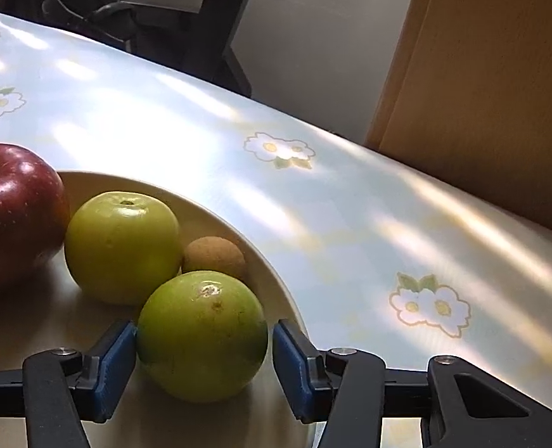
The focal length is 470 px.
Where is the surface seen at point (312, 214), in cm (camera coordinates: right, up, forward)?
(2.0, 0.5, 26.2)

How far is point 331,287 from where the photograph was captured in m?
0.23

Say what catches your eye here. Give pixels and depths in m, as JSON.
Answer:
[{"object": "green guava", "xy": [201, 334], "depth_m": 0.125}]

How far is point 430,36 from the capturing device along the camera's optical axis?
292 mm

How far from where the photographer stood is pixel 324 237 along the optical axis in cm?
25.1

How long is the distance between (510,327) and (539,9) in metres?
0.20

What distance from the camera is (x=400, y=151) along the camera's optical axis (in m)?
0.35

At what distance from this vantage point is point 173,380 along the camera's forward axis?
0.424 ft

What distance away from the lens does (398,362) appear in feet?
0.66

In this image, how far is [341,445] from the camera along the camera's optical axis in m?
0.07

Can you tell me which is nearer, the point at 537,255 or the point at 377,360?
the point at 377,360

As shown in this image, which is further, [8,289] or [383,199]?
[383,199]

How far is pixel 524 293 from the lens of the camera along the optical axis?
0.823 feet

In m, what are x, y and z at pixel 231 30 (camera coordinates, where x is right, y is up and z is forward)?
(-0.062, 0.298, 0.683)

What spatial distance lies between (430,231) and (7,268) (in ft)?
0.74

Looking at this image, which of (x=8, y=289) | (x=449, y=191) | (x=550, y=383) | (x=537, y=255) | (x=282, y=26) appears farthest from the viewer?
(x=282, y=26)

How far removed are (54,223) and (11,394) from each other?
0.328ft

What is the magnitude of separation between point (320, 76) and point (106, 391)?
95.3 centimetres
